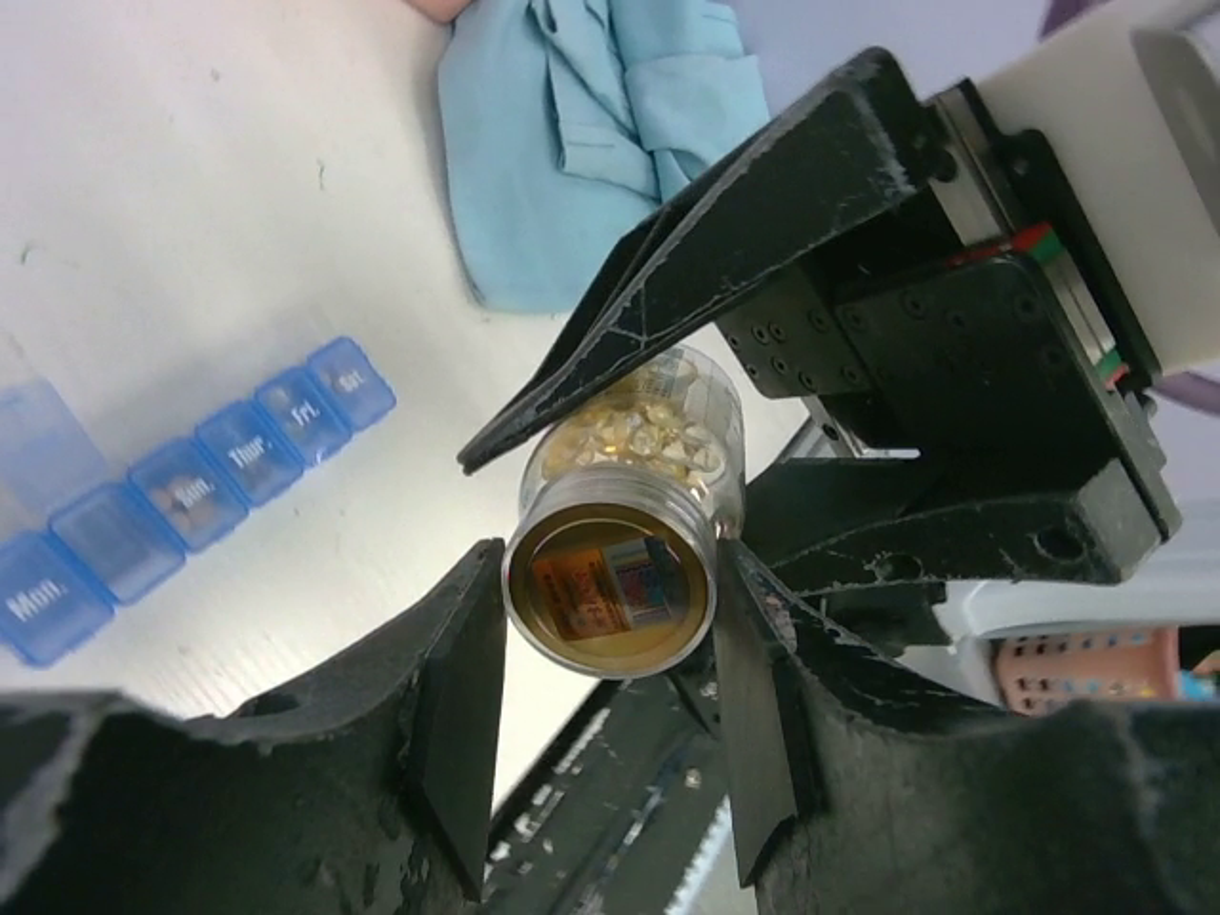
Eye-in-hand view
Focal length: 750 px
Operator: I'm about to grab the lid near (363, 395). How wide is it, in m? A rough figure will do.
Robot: Around 0.02 m, I'd say.
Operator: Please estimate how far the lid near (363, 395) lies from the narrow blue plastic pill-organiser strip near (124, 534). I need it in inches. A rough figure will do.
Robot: 4 in
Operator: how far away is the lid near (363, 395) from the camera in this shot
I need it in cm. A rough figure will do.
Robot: It's 33 cm away.
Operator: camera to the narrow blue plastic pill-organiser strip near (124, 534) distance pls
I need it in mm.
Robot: 257 mm from the camera.
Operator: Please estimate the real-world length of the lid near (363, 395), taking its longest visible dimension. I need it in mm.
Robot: Best guess, 38 mm.
